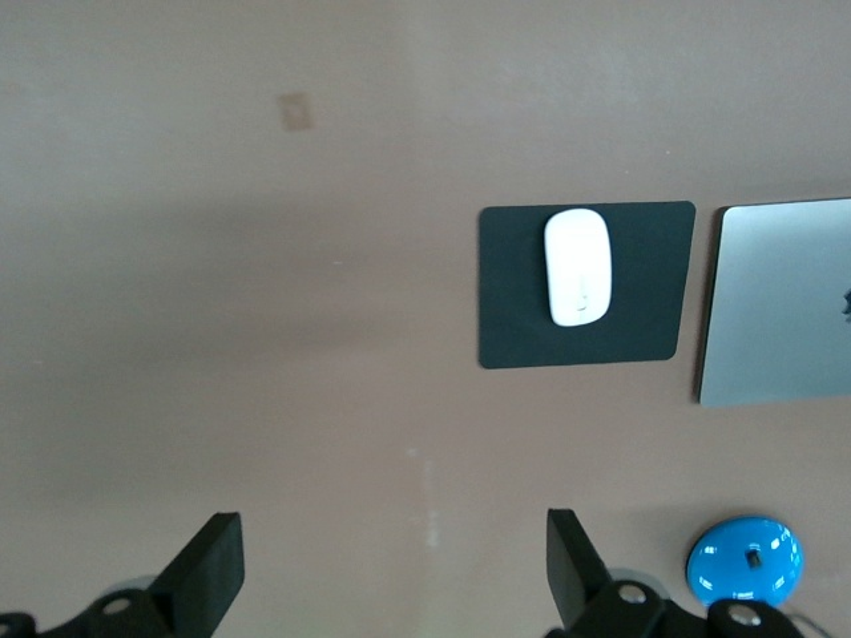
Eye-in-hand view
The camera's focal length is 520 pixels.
> Where in the image do you see the mouse, and how far from the camera (in millimetres)?
(579, 267), 484 mm
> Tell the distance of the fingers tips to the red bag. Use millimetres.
No red bag visible.
